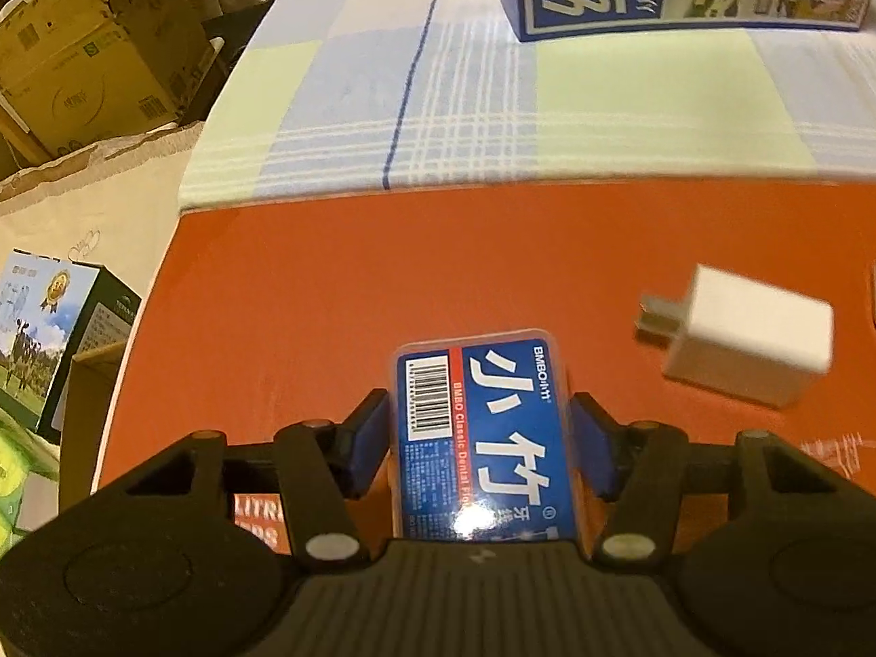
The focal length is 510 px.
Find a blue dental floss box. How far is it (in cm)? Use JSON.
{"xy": [486, 439], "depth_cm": 13.0}
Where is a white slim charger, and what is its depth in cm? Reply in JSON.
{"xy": [744, 334], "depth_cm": 13.9}
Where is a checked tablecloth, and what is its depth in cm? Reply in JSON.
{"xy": [564, 107], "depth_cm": 25.2}
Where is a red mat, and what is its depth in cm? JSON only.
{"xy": [361, 290], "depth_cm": 21.0}
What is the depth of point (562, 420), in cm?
13.2
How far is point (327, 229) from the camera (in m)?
0.23
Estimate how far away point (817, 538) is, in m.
0.05
